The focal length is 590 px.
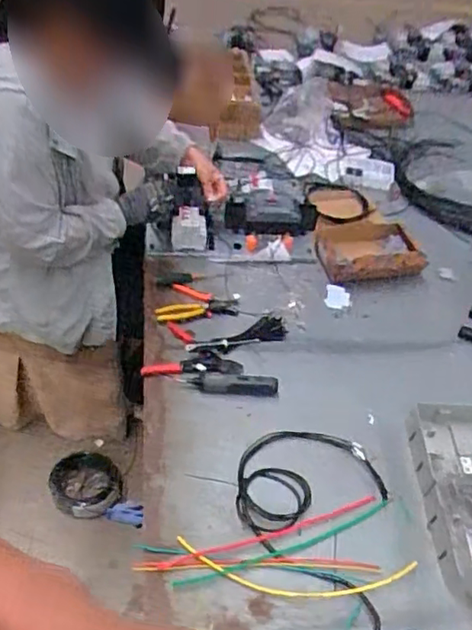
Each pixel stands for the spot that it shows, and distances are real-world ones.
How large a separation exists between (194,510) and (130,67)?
82.0 centimetres

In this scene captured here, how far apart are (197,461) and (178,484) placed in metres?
0.06

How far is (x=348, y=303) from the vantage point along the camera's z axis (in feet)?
4.48

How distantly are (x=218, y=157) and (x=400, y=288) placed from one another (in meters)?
0.63

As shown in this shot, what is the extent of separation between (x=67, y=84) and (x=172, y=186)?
0.28 meters

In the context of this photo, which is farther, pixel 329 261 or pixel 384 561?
pixel 329 261

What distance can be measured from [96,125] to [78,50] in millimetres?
181

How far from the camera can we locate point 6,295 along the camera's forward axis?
1378 millimetres

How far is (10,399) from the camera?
160.1 cm

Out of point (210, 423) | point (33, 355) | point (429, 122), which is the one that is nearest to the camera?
point (210, 423)

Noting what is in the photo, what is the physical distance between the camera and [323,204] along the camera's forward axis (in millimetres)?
1566

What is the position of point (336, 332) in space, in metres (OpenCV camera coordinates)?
(0.214, 0.048, 1.292)

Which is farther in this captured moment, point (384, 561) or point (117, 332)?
point (117, 332)

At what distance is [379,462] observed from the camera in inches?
40.89

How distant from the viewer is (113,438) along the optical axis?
64.82 inches

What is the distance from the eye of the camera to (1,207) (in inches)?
44.17

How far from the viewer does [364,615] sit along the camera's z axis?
0.84 meters

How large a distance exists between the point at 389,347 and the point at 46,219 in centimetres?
73.2

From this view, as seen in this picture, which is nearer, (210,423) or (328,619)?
(328,619)

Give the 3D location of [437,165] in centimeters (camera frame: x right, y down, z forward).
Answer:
(55.4, -38.9, 180.3)

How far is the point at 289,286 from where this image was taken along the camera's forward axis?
4.563ft

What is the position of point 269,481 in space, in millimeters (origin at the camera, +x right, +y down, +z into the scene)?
(60, 292, 996)

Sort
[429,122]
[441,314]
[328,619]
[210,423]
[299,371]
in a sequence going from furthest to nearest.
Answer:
[429,122] > [441,314] > [299,371] > [210,423] > [328,619]
